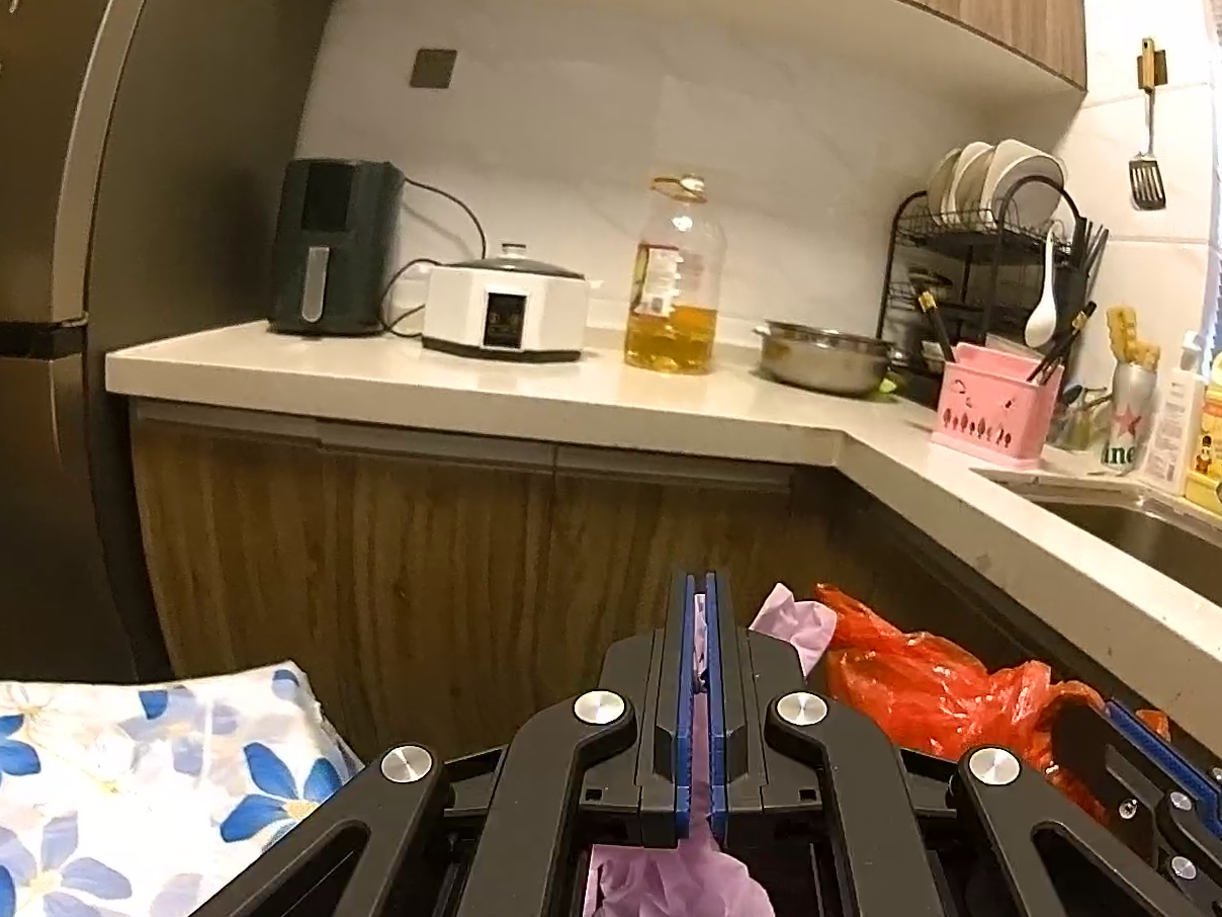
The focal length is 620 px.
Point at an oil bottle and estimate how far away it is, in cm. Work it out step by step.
Location: (673, 278)
Edge pixels: (634, 268), (721, 279)
Size in the image = √((721 - 634)² + (279 - 268)²) = 88 px
Real size ≈ 15.0 cm
Depth = focal length × real size / size in the image = 620 × 15.0 / 88 = 105.7 cm
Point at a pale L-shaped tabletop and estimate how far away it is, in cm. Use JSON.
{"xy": [528, 391], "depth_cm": 69.2}
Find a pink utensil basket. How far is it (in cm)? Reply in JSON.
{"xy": [996, 399], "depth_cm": 71.0}
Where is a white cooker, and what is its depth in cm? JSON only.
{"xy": [506, 309], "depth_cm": 85.8}
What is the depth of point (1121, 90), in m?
0.85
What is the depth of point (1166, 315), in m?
0.81
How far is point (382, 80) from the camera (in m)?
0.98
